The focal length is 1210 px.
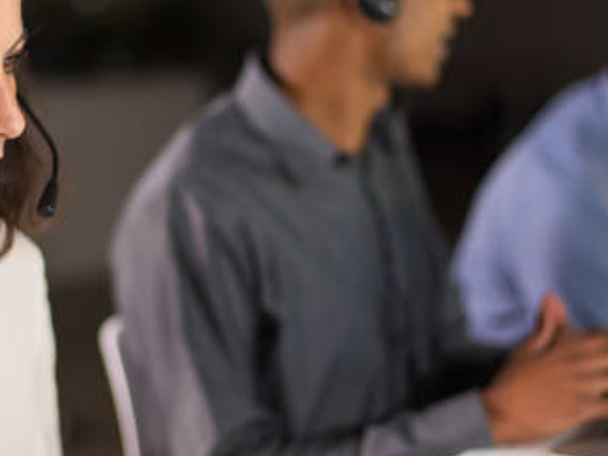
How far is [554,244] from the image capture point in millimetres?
2314

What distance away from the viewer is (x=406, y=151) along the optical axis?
84.5 inches

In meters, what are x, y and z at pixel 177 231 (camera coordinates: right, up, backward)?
(-0.18, -0.01, -1.73)

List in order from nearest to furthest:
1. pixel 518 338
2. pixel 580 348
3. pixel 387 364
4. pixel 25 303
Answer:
pixel 25 303, pixel 580 348, pixel 387 364, pixel 518 338

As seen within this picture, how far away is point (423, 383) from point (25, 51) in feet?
3.35

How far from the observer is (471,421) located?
62.9 inches

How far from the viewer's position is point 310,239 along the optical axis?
1832 mm

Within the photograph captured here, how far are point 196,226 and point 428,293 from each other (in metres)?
0.49

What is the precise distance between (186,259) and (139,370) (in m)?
0.17

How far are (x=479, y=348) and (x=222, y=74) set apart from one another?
14.7 ft

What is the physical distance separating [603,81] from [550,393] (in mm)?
1087

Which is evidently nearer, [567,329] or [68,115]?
[567,329]

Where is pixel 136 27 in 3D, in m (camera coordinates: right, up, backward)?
(-0.86, 1.03, -6.18)

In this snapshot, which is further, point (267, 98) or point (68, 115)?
point (68, 115)

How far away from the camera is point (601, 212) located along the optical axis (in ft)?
7.68

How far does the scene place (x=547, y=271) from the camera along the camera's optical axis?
231 cm

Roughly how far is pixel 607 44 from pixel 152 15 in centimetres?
246

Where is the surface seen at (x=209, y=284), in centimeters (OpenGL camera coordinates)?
(-13, -8, -170)

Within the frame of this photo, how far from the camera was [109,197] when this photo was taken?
587 cm

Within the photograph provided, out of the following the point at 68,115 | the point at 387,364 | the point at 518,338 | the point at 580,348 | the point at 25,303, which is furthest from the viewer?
the point at 68,115

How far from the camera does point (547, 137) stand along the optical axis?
97.2 inches

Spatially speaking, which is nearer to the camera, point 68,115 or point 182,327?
point 182,327

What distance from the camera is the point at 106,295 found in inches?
215
